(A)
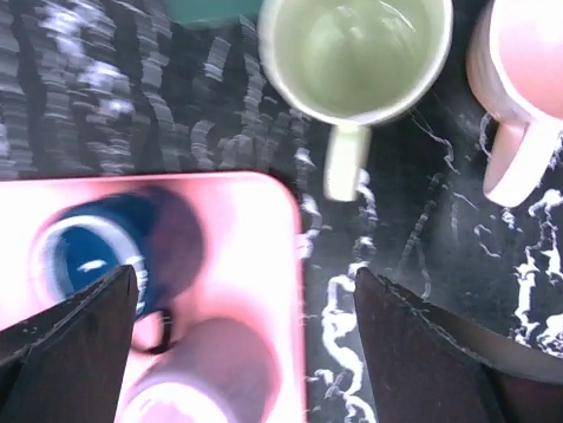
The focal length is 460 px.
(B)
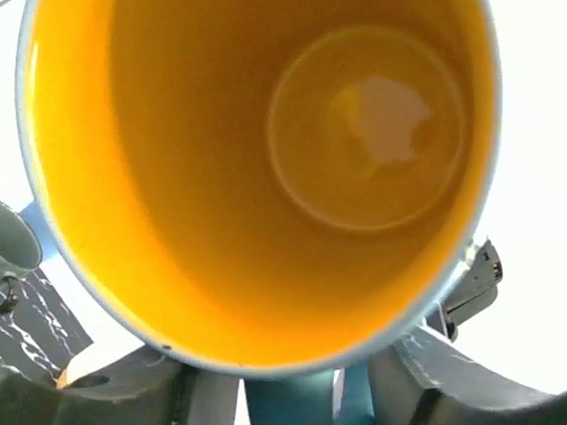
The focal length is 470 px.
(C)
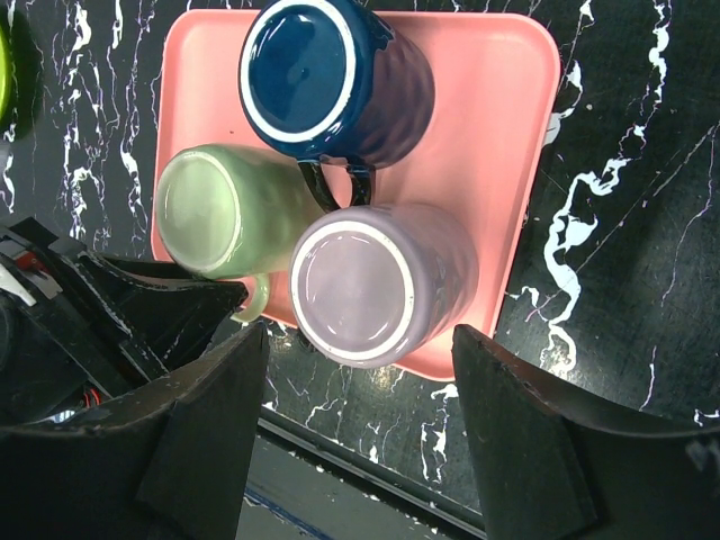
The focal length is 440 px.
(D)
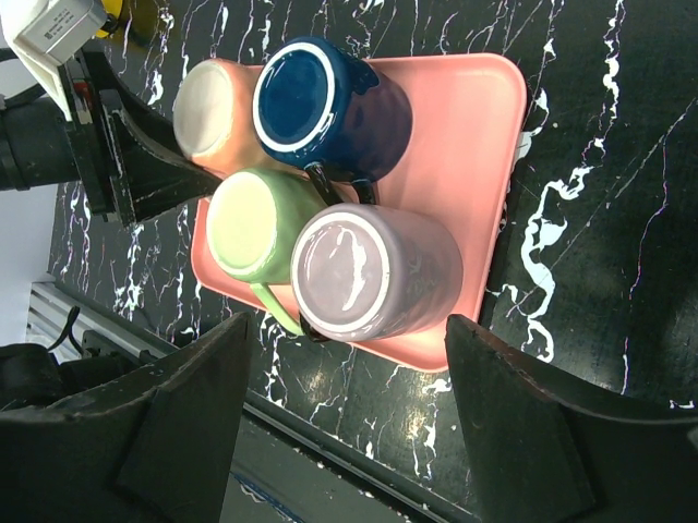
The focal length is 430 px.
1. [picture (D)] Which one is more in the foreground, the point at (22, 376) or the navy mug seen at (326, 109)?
the navy mug seen at (326, 109)
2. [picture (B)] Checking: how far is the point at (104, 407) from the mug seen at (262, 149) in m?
0.108 m
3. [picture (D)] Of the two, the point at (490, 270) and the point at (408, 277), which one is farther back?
the point at (490, 270)
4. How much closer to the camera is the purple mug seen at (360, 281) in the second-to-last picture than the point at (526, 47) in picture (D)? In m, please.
0.058 m
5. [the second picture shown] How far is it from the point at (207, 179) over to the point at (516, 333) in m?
0.796 m
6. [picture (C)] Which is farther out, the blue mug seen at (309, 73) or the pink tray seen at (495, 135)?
the pink tray
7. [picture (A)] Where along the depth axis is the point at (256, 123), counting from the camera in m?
0.323 m
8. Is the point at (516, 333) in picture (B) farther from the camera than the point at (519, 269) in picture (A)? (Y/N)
Y
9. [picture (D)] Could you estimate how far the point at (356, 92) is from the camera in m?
0.263 m
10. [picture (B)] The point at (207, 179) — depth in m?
0.123 m
